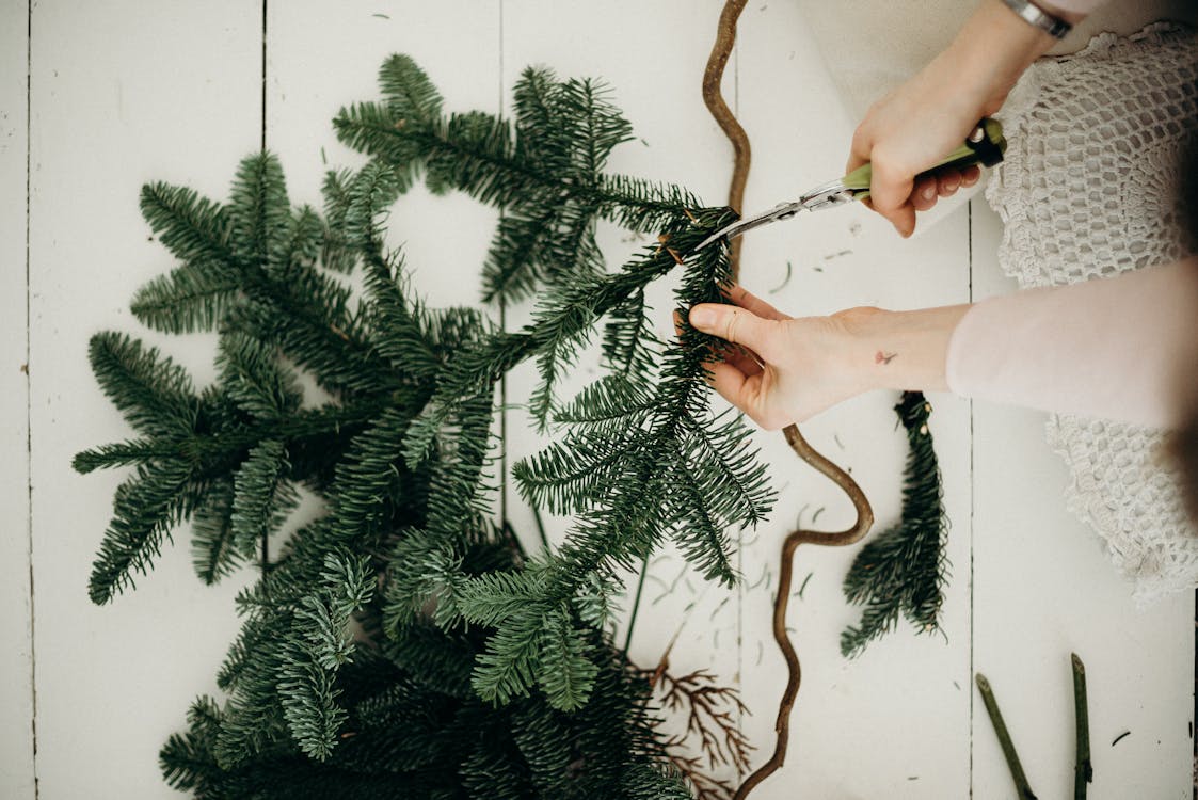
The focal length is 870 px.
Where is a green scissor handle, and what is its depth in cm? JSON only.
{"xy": [960, 157], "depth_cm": 49.5}
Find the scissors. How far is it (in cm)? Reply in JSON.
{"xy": [863, 175], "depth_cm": 51.4}
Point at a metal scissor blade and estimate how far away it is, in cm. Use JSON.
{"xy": [755, 222], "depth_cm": 49.2}
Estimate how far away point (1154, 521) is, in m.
0.616
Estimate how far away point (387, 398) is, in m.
0.596
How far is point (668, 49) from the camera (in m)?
0.685
